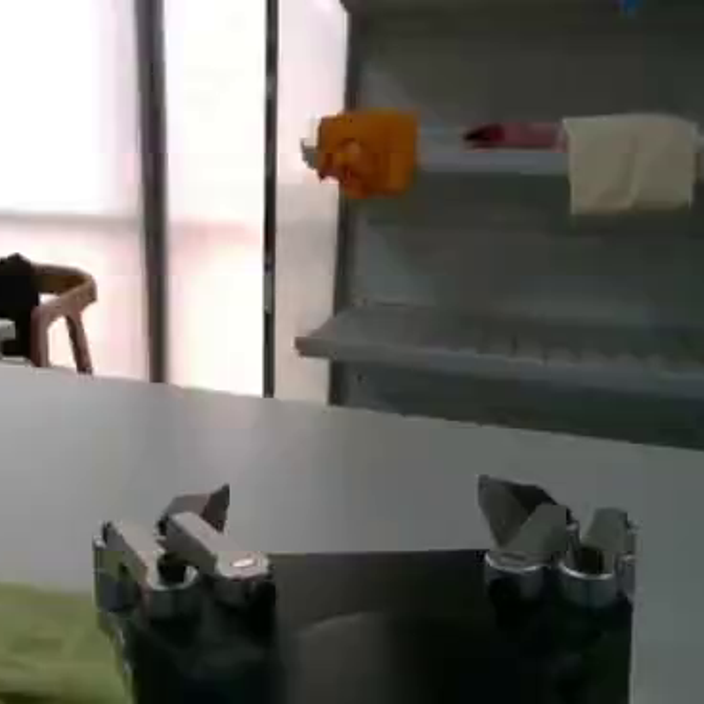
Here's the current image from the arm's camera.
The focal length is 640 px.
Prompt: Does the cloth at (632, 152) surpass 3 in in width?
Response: yes

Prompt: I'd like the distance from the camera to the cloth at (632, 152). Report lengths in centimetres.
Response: Roughly 102.5 cm from the viewpoint.

